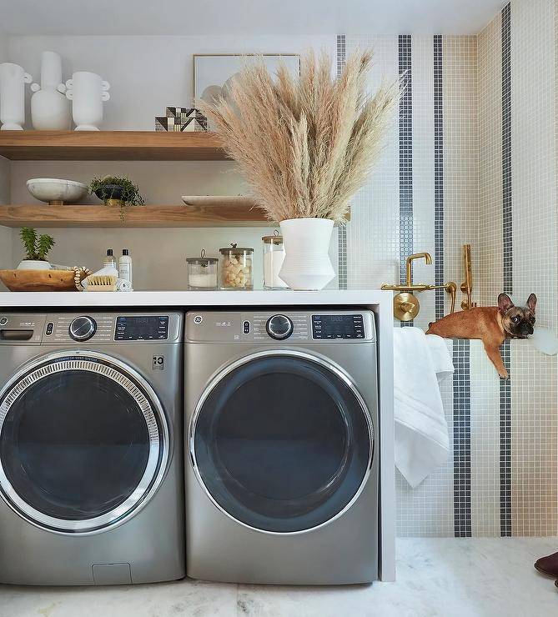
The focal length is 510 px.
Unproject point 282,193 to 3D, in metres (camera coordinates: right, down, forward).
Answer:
(0.01, -0.39, 1.75)

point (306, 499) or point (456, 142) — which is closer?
point (306, 499)

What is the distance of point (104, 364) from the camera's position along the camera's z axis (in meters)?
1.59

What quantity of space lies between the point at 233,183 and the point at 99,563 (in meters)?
1.78

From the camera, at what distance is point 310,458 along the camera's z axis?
1613mm

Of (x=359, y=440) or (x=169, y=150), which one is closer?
(x=359, y=440)

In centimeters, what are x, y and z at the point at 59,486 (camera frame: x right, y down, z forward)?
(-70, 57, 162)

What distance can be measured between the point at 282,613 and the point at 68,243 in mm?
1956

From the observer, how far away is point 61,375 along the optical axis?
5.26 ft

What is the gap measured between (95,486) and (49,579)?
34 cm

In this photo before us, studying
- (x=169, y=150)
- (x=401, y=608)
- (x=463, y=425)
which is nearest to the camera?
(x=401, y=608)

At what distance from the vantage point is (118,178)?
2.44 m

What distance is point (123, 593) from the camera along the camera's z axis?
1636mm

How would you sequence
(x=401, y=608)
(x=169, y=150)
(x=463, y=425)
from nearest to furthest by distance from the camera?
1. (x=401, y=608)
2. (x=463, y=425)
3. (x=169, y=150)

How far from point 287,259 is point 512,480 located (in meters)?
1.24

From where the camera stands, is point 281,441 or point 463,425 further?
point 463,425

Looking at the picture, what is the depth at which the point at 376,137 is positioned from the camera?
172cm

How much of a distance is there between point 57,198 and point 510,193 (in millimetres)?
2086

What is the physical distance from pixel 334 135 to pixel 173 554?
1454 mm

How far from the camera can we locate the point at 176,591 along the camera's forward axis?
5.35 ft

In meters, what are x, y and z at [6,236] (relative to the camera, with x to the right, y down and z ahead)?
(-1.35, -0.36, 2.52)

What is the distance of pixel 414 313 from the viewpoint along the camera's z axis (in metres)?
2.59

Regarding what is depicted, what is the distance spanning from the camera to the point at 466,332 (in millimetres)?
2104
